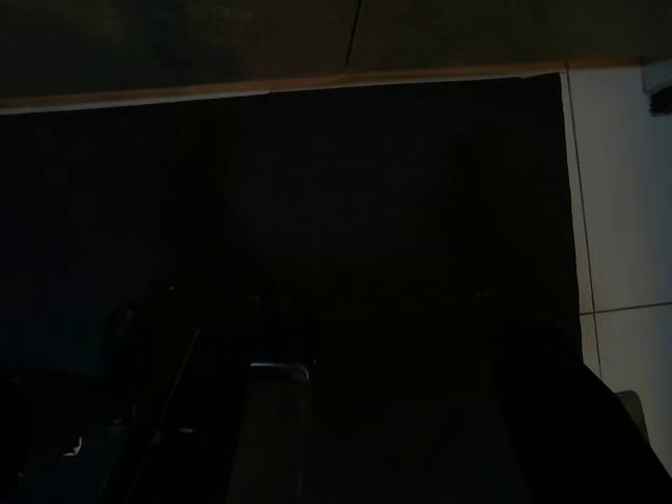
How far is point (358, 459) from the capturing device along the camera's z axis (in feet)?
2.085

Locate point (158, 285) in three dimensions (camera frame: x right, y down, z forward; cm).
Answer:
(-26.6, 5.9, 63.6)

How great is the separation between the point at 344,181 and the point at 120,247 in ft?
1.160

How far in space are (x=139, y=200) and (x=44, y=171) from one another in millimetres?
145

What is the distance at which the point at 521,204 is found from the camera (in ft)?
2.210

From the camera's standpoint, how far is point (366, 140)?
660 mm

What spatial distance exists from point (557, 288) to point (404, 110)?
1.218 feet

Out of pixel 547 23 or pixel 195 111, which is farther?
pixel 195 111

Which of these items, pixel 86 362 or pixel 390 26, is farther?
pixel 86 362

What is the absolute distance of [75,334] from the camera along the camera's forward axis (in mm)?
624

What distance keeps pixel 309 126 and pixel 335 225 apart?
157 millimetres

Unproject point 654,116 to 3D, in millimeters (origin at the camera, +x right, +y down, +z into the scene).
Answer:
(523, -212, 693)

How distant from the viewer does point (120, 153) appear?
0.642 metres

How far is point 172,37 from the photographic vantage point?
0.457 m

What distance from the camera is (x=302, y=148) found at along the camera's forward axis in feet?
2.148

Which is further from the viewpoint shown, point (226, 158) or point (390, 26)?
point (226, 158)

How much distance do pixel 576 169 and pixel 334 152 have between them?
1.276ft

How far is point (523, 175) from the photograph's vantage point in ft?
2.214

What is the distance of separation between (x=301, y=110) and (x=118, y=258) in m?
0.357

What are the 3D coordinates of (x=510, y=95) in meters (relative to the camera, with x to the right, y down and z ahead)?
(0.281, -0.241, 0.677)

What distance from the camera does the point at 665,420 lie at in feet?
2.185
